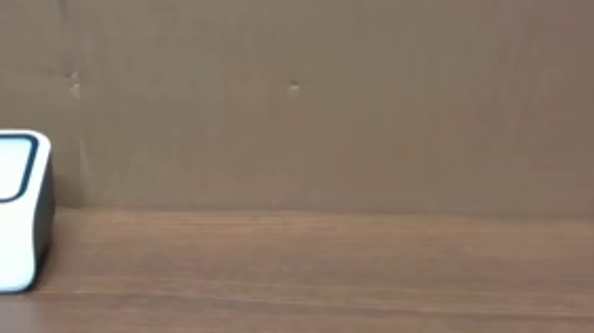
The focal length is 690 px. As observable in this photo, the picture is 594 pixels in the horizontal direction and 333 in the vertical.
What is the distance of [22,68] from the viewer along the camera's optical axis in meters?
0.589

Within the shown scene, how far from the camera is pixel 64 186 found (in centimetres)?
62.8

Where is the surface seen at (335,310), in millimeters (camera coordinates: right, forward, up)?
(26, 475, -101)

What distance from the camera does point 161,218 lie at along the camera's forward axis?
61.1 centimetres

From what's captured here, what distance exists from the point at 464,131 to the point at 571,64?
0.099m

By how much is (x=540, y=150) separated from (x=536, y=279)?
0.144 m

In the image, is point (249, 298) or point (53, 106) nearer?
point (249, 298)

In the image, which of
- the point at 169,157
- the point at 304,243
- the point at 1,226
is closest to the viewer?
the point at 1,226

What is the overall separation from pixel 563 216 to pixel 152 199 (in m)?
0.375

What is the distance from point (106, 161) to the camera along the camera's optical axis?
24.47 inches

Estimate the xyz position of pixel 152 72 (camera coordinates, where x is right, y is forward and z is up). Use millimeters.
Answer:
(-127, 596, 81)

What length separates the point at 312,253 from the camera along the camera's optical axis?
559mm

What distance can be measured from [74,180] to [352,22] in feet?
0.941

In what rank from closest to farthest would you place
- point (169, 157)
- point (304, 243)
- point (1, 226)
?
point (1, 226), point (304, 243), point (169, 157)

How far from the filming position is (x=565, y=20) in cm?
59.6

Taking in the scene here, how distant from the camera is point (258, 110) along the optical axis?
611 millimetres

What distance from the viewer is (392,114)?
0.617 metres

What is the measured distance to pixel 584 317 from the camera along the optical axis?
1.594ft

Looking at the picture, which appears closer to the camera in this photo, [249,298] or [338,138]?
[249,298]

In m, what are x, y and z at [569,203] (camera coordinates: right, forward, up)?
(0.244, 0.653, -0.036)

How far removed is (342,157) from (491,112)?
131 millimetres

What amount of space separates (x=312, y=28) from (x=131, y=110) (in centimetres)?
17.3

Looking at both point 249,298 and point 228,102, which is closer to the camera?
point 249,298
